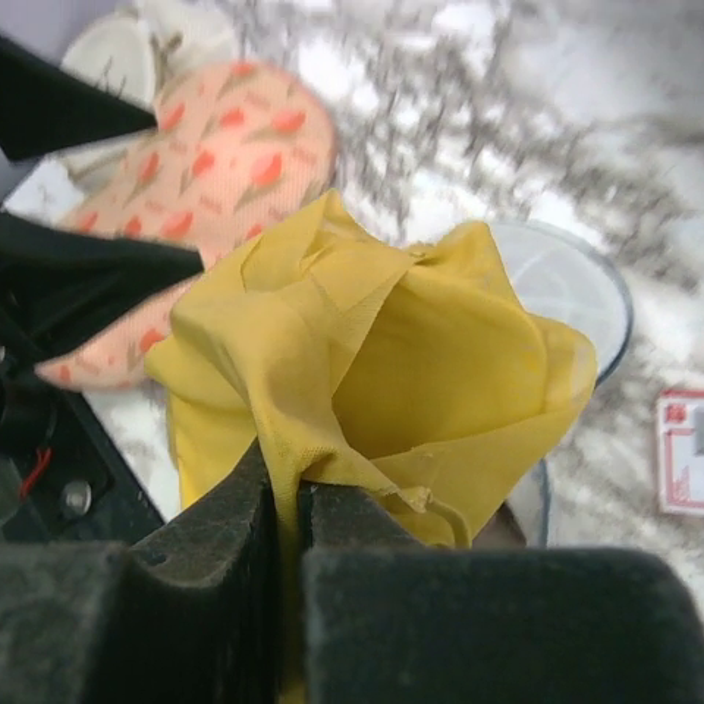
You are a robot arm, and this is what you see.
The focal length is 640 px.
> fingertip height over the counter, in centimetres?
approx. 29.1 cm
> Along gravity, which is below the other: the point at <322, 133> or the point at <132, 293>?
the point at <322, 133>
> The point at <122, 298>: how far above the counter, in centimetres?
approx. 22.1 cm
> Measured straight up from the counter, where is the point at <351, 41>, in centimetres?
approx. 0.0 cm
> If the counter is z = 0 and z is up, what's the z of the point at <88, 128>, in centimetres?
approx. 22.1 cm
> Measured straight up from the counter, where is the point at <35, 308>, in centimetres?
approx. 24.9 cm
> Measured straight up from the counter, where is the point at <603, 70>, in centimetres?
approx. 0.0 cm
